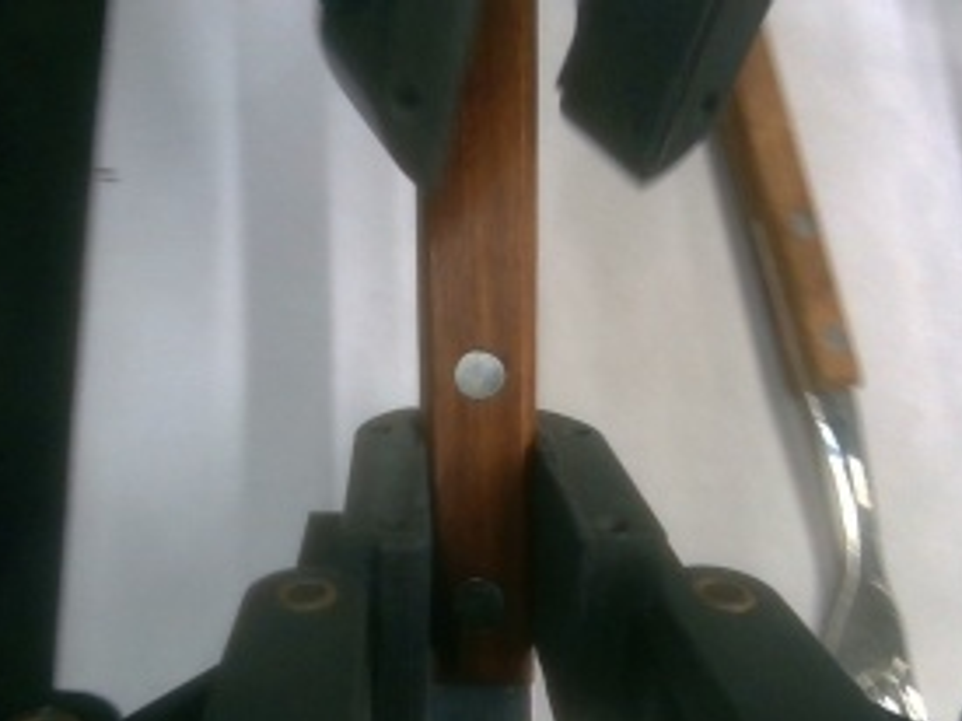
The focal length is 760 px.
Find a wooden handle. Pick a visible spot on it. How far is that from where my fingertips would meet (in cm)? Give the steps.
Where the fingertips would meet: at (464, 464), depth: about 11.2 cm
Wooden handle: at (764, 155), depth: about 17.1 cm
Ahead = object depth - fingertip depth = 17.1 - 11.2 = 5.9 cm
Right of the fingertips: about 7.3 cm
Down from the fingertips: about -6.7 cm
Straight-line distance = sqrt(ahead^2 + right^2 + down^2) = sqrt(5.9^2 + 7.3^2 + (-6.7)^2) = 11.5 cm
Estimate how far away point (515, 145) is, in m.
0.080
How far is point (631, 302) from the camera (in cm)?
16.5
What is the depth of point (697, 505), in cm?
15.9
